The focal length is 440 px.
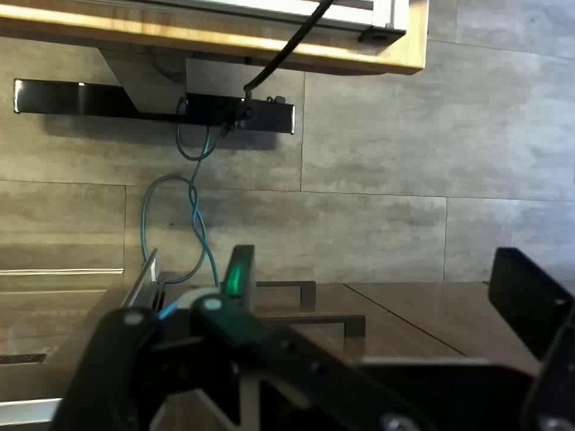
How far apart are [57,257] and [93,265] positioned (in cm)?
8.1

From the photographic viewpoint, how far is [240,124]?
108.1 centimetres

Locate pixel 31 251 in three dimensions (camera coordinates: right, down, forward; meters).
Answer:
(-0.606, 0.085, 1.041)

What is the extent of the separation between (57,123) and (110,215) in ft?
0.821

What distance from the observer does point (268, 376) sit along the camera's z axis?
0.086 meters

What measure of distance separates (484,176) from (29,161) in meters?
1.215

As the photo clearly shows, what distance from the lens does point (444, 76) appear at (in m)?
1.257

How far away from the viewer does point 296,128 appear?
3.835 ft

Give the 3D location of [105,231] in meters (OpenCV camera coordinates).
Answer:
(-0.446, 0.040, 1.074)

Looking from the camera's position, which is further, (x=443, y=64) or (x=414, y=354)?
(x=443, y=64)

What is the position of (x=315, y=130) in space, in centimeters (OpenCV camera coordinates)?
(7.6, -22.9, 118.0)

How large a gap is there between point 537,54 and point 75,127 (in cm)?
131.4

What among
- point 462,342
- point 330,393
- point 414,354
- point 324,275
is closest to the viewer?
point 330,393

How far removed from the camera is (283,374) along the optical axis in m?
0.083

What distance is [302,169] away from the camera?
117.7 cm

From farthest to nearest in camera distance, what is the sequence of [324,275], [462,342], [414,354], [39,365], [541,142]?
[541,142] → [324,275] → [462,342] → [414,354] → [39,365]

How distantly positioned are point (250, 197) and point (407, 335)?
569 mm

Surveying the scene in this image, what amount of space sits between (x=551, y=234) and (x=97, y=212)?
4.294ft

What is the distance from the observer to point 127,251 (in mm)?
1085

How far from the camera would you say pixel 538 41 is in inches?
51.93

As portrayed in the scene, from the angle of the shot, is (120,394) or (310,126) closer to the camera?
(120,394)

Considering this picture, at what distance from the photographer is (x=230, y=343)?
9.6cm

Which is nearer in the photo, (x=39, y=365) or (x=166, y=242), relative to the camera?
(x=39, y=365)
